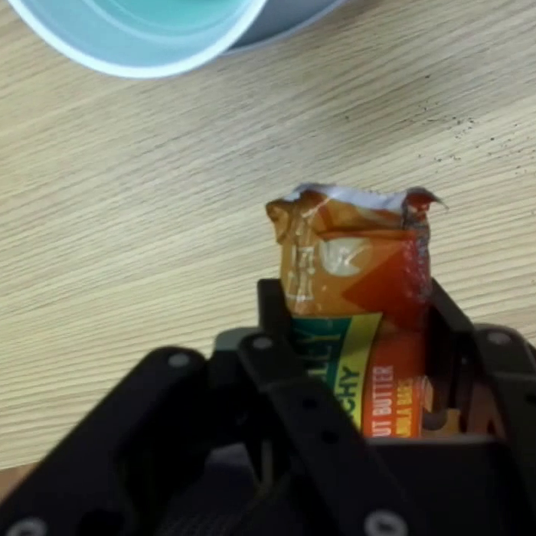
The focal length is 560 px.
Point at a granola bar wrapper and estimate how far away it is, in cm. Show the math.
Pixel: (351, 232)
Edge pixels: (288, 308), (427, 313)
Span in pixels = sqrt((427 - 288)^2 + (313 - 308)^2) = 139 px
Actual span: about 3.6 cm
Distance from the camera = focal length * actual span / span in pixels = 560 * 3.6 / 139 = 14.5 cm
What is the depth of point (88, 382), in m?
0.394
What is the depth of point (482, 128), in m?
0.279
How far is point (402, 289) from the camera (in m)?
0.145
